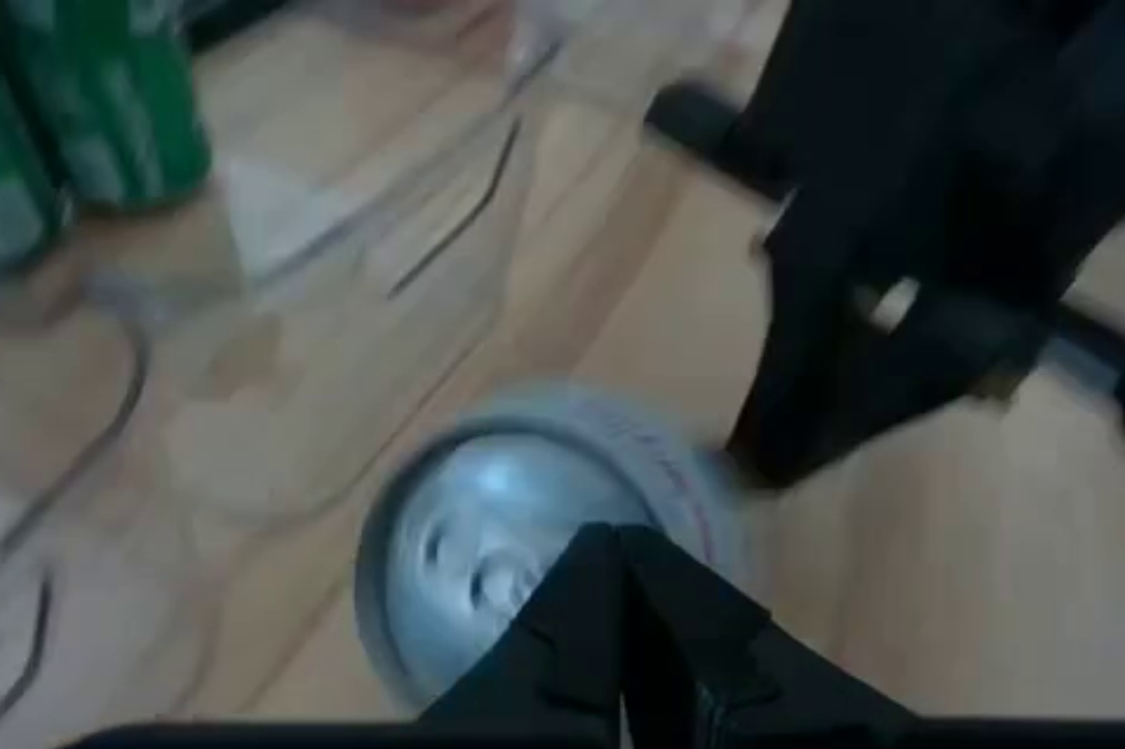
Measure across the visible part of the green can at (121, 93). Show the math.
Actual size ≈ 5.6 cm
Edges: (39, 113), (190, 77)
Size in pixels = √((190 − 39)² + (113 − 77)²) = 155 px
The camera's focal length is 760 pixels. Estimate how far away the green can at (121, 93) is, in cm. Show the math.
Depth = focal length × actual size / size in pixels = 760 × 5.6 / 155 = 27.5 cm
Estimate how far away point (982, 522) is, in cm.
26.4
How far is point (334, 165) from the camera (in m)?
0.362
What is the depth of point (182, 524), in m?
0.236
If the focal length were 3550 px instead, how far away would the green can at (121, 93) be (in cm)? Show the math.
Depth = focal length × actual size / size in pixels = 3550 × 5.6 / 155 = 128.3 cm
